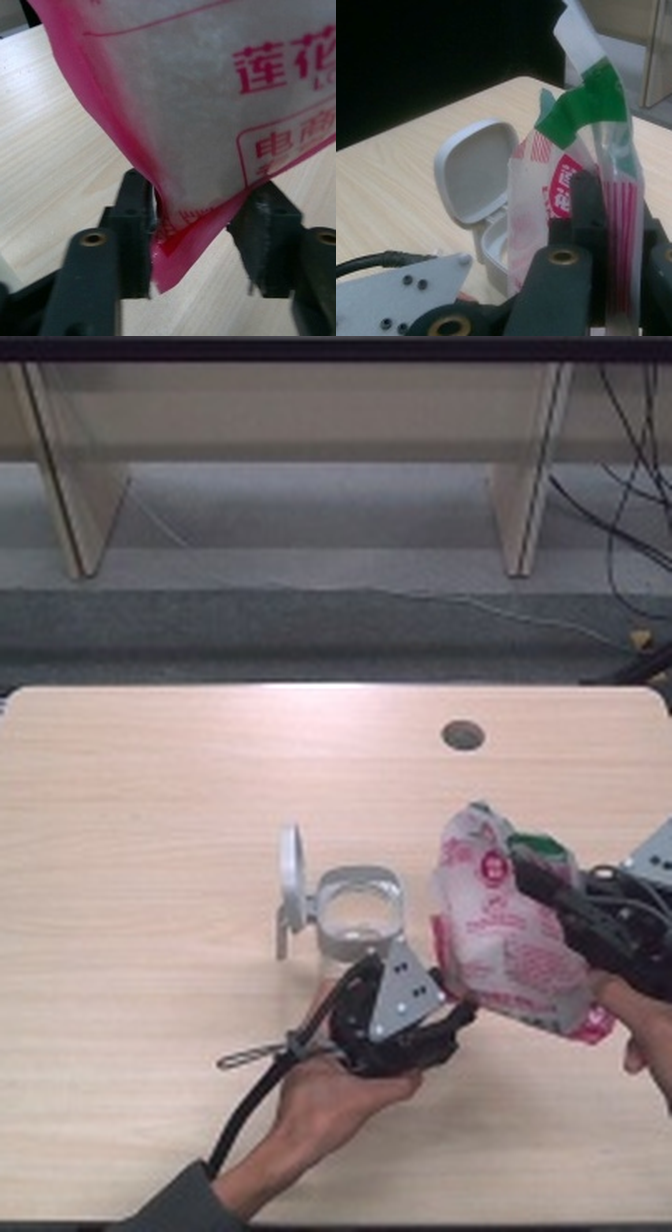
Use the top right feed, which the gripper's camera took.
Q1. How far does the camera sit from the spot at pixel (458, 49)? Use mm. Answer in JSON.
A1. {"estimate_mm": 1304}

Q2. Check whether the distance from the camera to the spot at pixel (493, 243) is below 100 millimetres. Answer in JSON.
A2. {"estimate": false}

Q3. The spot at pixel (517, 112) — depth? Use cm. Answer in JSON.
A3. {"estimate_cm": 65.6}

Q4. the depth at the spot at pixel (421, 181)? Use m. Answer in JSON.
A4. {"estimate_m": 0.521}

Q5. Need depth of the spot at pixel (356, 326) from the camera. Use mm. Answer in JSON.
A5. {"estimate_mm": 164}

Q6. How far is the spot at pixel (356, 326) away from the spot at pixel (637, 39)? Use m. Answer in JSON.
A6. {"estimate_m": 1.997}

